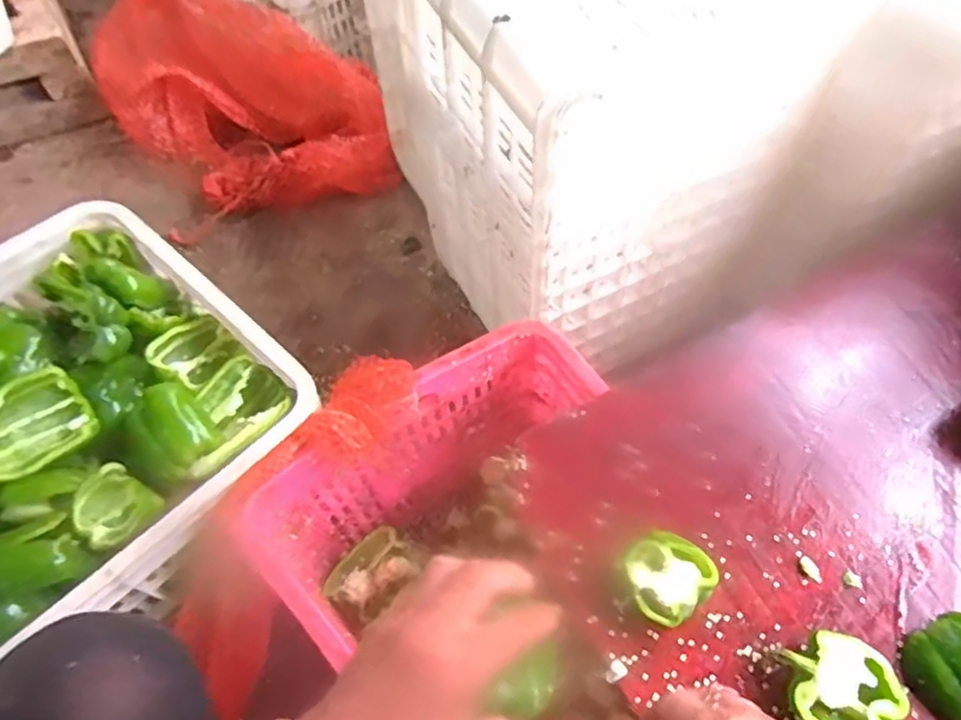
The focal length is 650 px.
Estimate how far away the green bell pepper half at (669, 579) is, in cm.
52.6
